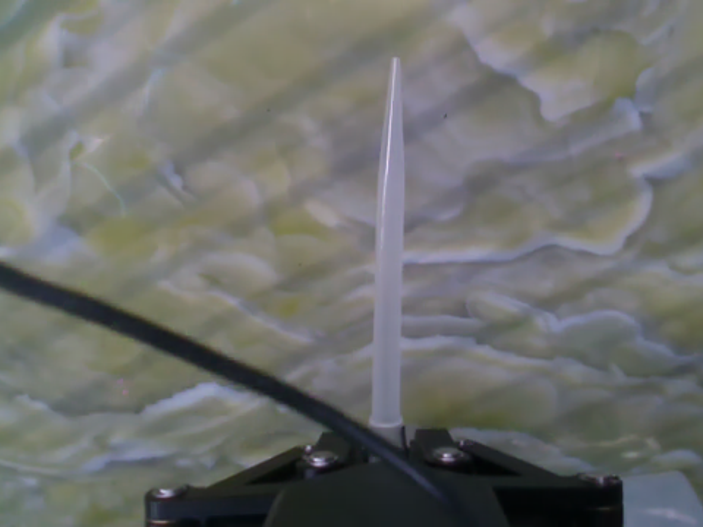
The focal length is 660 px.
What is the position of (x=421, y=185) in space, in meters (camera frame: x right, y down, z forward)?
(0.033, -0.037, 0.308)

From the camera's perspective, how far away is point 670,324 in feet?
1.131

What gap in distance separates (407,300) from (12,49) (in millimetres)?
208

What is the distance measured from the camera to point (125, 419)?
1.259ft

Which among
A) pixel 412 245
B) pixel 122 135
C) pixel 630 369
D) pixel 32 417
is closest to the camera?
pixel 122 135

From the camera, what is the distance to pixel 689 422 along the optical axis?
37.9 centimetres

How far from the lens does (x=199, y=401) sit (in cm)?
37.7

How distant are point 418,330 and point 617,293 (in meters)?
0.105

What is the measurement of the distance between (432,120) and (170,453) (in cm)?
24.7

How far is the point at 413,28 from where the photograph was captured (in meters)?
0.273

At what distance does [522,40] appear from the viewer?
0.899ft

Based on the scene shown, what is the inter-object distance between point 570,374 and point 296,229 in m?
0.173

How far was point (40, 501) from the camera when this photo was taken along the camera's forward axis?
0.417m

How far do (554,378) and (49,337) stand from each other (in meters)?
0.271

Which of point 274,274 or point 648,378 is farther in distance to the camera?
point 648,378

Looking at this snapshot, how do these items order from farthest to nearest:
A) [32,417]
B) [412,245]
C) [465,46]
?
[32,417] > [412,245] > [465,46]

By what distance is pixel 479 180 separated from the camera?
12.06 inches

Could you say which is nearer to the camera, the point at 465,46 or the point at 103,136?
the point at 465,46

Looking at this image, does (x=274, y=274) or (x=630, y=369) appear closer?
(x=274, y=274)

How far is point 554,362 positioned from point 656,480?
0.368 feet

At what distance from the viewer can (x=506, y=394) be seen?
371 millimetres

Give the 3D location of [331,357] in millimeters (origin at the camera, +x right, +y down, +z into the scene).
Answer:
(-11, 51, 360)

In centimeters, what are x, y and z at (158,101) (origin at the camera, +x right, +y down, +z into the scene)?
(-8.3, -7.0, 29.2)
